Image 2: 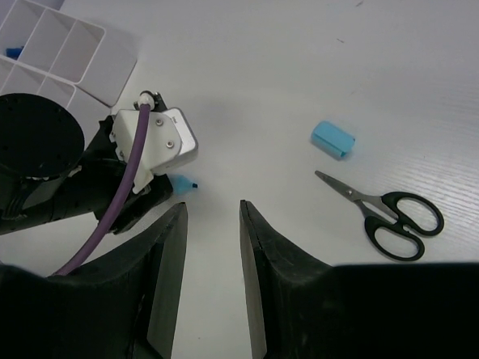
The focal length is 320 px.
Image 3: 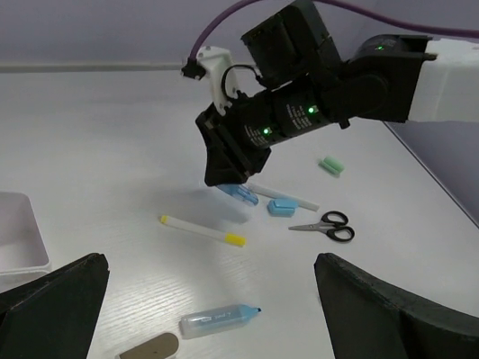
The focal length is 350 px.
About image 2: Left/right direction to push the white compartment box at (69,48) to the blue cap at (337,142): right.
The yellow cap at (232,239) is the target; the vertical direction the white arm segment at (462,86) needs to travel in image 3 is down.
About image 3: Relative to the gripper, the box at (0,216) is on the left.
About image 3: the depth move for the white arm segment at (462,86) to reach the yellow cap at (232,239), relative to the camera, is farther
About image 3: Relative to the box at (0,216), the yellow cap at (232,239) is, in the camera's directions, 0.250 meters right, 0.030 meters down and 0.127 meters forward.
